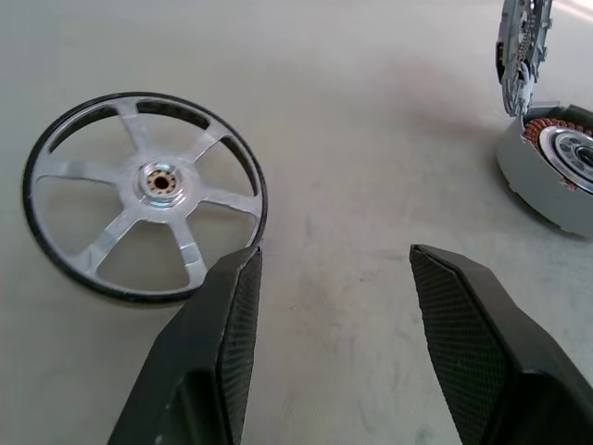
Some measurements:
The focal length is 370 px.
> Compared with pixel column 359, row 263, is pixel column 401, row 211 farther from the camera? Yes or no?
Yes.
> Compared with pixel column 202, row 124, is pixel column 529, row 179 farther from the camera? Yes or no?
Yes.
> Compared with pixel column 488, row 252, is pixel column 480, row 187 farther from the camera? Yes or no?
Yes.
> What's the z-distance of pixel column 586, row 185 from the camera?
Pixel column 586, row 185 sits about 0.203 m away.
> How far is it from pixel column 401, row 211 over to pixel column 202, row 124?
The distance is about 0.106 m.
